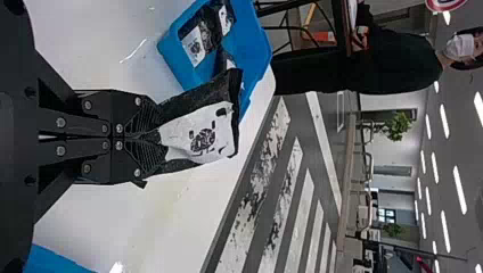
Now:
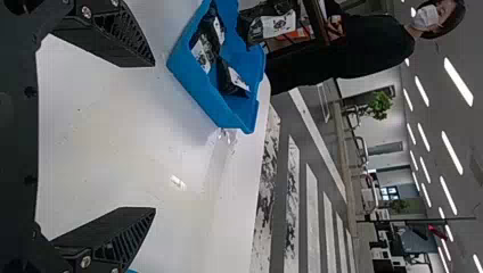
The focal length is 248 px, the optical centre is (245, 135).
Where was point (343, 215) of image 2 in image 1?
[333, 227]
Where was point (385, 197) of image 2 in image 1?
[381, 218]
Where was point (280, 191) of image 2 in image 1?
[274, 190]
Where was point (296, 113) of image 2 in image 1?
[309, 116]
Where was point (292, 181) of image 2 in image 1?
[288, 182]
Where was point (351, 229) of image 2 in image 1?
[338, 242]
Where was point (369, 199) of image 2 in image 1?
[364, 217]
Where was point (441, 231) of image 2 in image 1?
[428, 265]
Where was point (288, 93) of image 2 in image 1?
[305, 96]
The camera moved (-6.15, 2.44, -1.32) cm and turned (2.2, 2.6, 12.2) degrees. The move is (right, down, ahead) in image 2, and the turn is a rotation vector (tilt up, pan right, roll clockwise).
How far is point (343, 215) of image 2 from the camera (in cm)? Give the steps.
Match in image 1: (333, 227)
Lens distortion: small
Corrected for the turn = (333, 227) rotated by (-2.2, -2.6, -12.2) degrees = (340, 217)
Shift in x = 340 - 343 = -3 px, too small to triangulate
Depth ≈ 555.7 cm
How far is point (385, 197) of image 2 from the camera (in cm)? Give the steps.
Match in image 1: (381, 218)
Lens distortion: small
Corrected for the turn = (381, 218) rotated by (-2.2, -2.6, -12.2) degrees = (383, 197)
Shift in x = 383 - 385 = -2 px, too small to triangulate
Depth ≈ 850.5 cm
